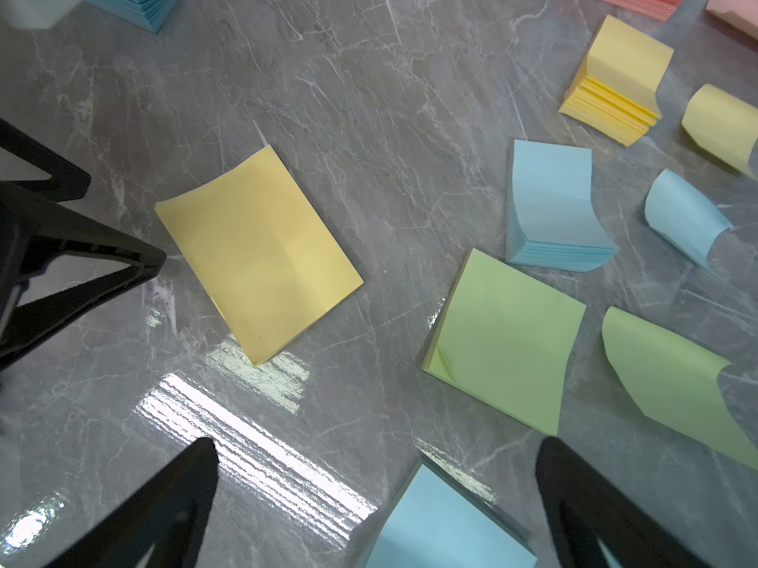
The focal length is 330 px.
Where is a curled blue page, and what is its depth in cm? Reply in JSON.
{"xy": [684, 213], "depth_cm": 21.8}
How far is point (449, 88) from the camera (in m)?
0.230
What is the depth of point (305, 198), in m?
0.210
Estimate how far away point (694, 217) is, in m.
0.218
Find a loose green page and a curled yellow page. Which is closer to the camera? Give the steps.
Loose green page: pixel (682, 387), depth ≈ 19.8 cm
Curled yellow page: pixel (728, 124), depth ≈ 22.8 cm
Depths: 19.8 < 22.8
Closer: loose green page
